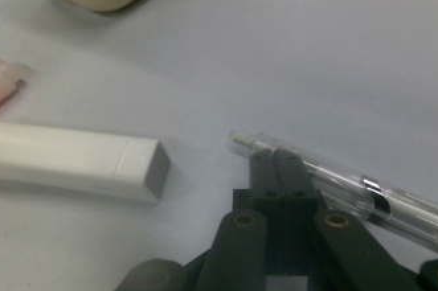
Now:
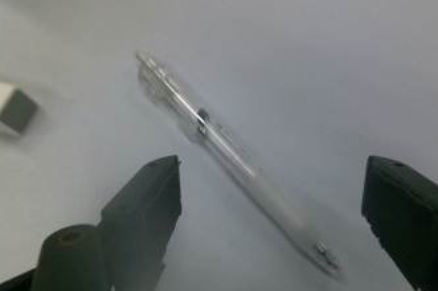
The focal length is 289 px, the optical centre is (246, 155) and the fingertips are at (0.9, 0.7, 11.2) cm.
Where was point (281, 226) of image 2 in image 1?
out of view
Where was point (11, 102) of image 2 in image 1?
[153, 160]
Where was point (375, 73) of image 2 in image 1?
out of view
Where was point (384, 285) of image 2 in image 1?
out of view
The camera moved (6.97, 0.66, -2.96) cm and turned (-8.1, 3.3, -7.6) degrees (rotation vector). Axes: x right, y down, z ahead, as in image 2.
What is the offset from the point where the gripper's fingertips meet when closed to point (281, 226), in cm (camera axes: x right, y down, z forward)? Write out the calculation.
Match in image 1: out of view, so can't triangulate
Estimated depth ≈ 13.3 cm
Right of the camera = (x - centre x) × depth / focal length = (281 - 246) × 13.3 / 289 = 1.6 cm
Down from the camera = (y - centre y) × depth / focal length = (226 - 155) × 13.3 / 289 = 3.3 cm
From the fingertips = (right, down, depth) - fingertips = (1.6, 3.3, 13.3) - (0.9, 0.7, 11.2) = (0.7, 2.6, 2.1) cm
Is that point where the fingertips would close? no
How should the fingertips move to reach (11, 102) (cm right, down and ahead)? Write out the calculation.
Match in image 1: (153, 160)
Lens distortion: small
With the camera's turn undone = (153, 160) rotated by (8.1, -3.3, 7.6) degrees = (136, 105)
Parallax in x = 136 - 11 = 125 px
Pixels from centre = 136 - 246 = -110 px
Depth = (focal length × move right - pixels from centre × move ahead) / parallax = (289 × 6.97 - (-110) × (-2.96)) / 125 = (2014.33 - 325.6) / 125 = 1688.73 / 125 = 13.5 cm
Right of the camera ≈ -11.2 cm
Down from the camera ≈ -2.5 cm
From the fingertips = (right, down, depth) - fingertips = (-11.2, -2.5, 13.5) - (0.9, 0.7, 11.2) = (-12.1, -3.2, 2.3) cm
Is that point where the fingertips would close? no
